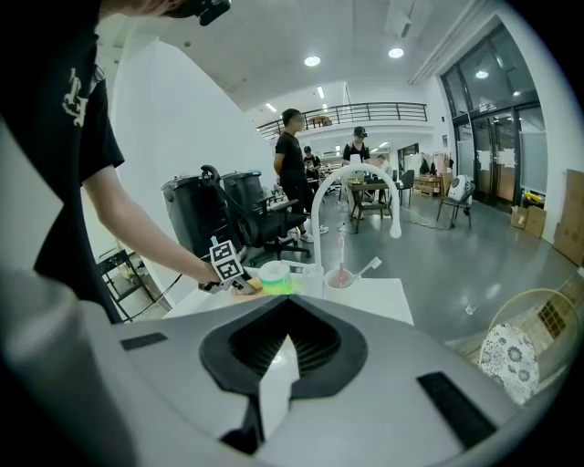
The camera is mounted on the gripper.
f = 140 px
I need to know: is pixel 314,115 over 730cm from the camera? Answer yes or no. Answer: no
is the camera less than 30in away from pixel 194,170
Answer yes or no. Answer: no
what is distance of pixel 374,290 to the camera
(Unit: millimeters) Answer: 347mm
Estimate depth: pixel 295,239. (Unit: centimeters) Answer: 188.8cm
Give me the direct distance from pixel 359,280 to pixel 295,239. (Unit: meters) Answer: 1.505m
